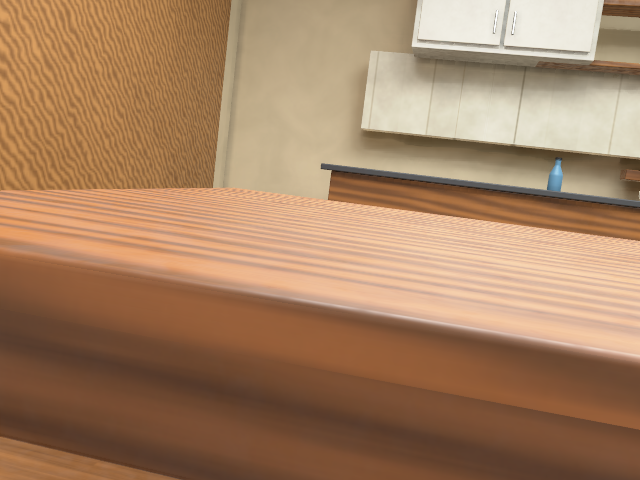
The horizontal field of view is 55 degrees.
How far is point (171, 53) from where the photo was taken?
3.198 m

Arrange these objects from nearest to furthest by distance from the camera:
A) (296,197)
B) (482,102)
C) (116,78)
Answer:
1. (296,197)
2. (116,78)
3. (482,102)

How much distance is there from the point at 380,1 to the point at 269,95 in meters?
0.971

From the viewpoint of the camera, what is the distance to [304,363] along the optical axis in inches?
13.16

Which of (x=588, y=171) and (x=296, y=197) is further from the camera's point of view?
(x=588, y=171)

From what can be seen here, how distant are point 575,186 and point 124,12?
2.839 meters

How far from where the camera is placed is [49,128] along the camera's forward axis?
2.338m

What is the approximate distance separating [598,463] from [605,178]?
3938 mm

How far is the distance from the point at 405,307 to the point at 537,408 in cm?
8.6

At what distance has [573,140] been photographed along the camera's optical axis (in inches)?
144.03

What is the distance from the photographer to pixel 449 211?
2932 millimetres

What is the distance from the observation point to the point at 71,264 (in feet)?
1.188

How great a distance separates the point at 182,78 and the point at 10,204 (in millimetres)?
2918

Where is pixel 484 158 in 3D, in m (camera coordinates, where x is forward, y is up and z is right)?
(3.988, 0.533, 1.076)

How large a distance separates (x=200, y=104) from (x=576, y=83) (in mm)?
2242

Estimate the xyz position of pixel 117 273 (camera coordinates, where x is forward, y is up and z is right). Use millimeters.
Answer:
(355, -20, -118)

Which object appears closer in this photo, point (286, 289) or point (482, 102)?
point (286, 289)

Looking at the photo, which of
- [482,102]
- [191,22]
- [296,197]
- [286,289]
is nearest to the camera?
[286,289]

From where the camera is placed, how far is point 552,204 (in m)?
2.829

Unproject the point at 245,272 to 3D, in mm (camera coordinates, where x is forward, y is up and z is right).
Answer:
(394, -21, -48)

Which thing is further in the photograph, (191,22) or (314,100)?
(314,100)

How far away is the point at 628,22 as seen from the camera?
373.7 centimetres

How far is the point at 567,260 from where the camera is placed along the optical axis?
0.719 metres
